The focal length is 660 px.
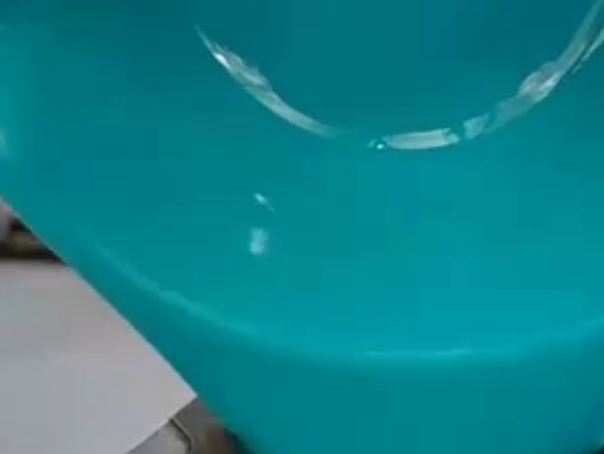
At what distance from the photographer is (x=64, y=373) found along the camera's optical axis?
500mm

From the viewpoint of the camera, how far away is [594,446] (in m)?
0.068

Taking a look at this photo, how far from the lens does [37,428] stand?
1.458 feet

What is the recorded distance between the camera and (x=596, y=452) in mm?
67

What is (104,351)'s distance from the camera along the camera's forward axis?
0.525 metres

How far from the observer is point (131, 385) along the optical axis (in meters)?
0.481

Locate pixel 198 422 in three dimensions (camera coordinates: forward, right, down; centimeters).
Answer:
(7.4, -1.2, 2.2)

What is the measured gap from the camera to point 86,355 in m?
0.520

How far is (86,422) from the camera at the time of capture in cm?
44.7

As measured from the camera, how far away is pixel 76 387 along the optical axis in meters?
0.483
